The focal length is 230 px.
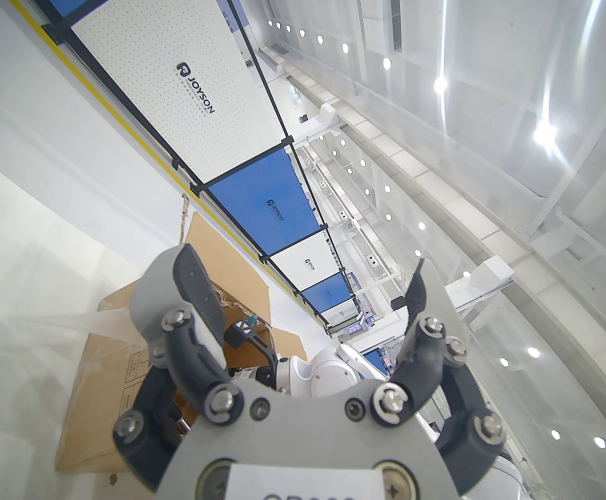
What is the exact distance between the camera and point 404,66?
7.139 m

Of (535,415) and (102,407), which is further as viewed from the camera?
(535,415)

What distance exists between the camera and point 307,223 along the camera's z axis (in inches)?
130.67

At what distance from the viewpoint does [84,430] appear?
0.226 meters

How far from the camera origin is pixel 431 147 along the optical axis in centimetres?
795.6

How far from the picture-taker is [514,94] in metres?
4.986

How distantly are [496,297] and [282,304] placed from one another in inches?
282.84

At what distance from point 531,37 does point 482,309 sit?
7523mm

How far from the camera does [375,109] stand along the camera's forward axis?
916.2cm

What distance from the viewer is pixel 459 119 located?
6.634 meters

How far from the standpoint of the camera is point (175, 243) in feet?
5.651

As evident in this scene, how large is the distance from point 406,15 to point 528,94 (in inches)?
163.93

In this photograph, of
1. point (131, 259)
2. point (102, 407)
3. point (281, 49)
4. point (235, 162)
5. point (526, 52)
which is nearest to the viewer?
point (102, 407)

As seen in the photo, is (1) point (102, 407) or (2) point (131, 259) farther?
(2) point (131, 259)

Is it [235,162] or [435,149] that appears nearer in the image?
[235,162]

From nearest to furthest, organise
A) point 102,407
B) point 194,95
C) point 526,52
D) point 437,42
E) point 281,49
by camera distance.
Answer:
point 102,407 < point 194,95 < point 526,52 < point 437,42 < point 281,49

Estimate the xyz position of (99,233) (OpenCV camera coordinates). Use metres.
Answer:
(-1.095, -0.087, 1.128)

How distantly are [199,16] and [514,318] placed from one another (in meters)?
9.474

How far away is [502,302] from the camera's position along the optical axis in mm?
6819

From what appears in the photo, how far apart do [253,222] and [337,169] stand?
875.4 cm

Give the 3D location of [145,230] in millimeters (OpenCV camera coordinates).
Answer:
(-1085, -126, 1456)

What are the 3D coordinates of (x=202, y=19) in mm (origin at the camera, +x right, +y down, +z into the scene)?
(-756, -1624, 1470)

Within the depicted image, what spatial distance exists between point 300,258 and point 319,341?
212.8 centimetres
